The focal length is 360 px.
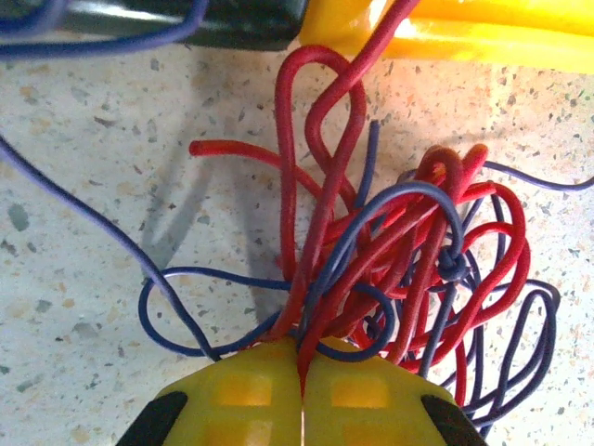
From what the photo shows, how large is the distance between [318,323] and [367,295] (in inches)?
0.50

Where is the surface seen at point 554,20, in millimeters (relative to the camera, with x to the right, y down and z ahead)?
(53, -41, 73)

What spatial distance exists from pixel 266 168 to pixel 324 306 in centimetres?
3.8

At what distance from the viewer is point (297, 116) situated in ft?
0.305

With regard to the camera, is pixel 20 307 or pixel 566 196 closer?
pixel 20 307

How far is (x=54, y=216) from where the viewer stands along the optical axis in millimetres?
77

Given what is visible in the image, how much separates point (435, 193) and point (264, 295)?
0.050 meters

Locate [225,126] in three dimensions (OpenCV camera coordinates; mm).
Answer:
(-17, -23, 87)

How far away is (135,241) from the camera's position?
84mm

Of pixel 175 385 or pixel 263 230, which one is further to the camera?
pixel 263 230

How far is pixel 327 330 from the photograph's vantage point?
3.19 inches

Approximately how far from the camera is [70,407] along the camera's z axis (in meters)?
0.083

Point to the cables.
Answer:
(400, 268)

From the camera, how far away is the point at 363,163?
0.101 meters

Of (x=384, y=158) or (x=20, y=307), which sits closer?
(x=20, y=307)

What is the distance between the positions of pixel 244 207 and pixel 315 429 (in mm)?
53

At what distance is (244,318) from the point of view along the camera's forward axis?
0.095m

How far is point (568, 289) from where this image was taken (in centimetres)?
13.8
